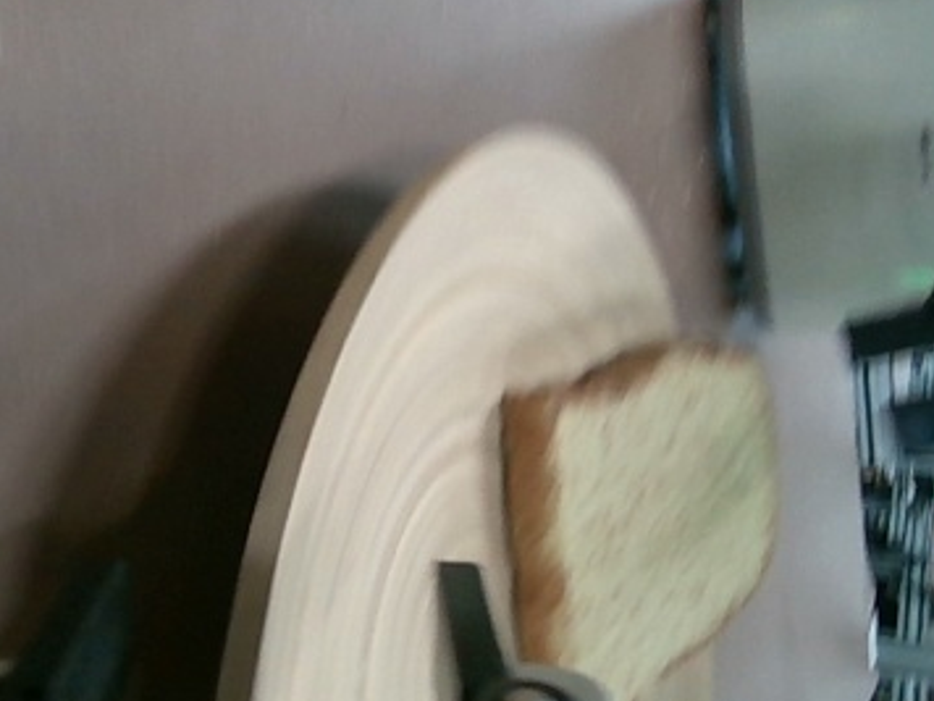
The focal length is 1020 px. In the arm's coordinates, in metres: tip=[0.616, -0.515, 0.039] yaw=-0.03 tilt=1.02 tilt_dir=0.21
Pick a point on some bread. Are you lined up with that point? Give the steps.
Bread: at (638, 466)
Going straight down, the gripper lands at: (277, 653)
Gap right in the picture ≈ 0.175 m
Gap up in the picture ≈ 0.017 m
Picture right, in the arm's axes = (cos(yaw), sin(yaw)) = (cos(-0.03), sin(-0.03)) = (1.000, -0.030)
Picture up, in the arm's axes = (-sin(yaw), cos(yaw)) = (0.030, 1.000)
Move = gap right × picture right + gap up × picture up = 0.175 × (1.000, -0.030) + 0.017 × (0.030, 1.000) = (0.176, 0.012) m
New position = tip + move = (0.616, -0.515) + (0.176, 0.012) = (0.792, -0.503) m
Distance to move = √(0.176² + 0.012²) = 0.176 m
Lined up (within 0.02 m)? 0.176 ≥ 0.02, so no
